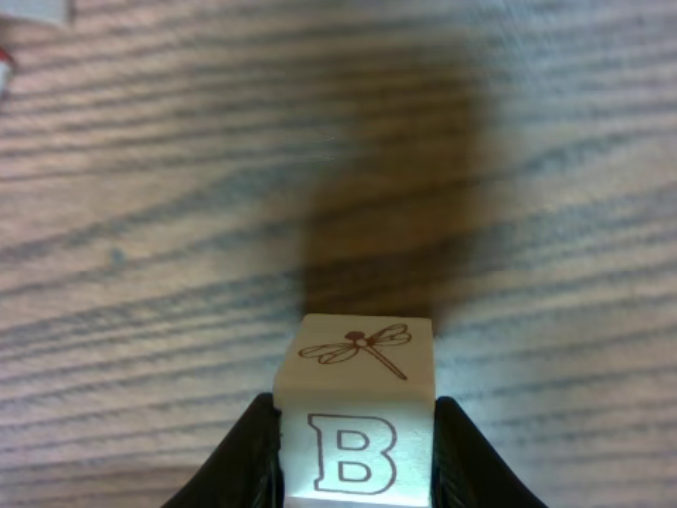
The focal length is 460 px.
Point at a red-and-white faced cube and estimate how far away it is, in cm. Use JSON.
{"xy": [354, 381], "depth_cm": 8.4}
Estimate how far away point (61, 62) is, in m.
0.100
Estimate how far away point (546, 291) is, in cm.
10.6
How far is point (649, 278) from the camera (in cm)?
10.3
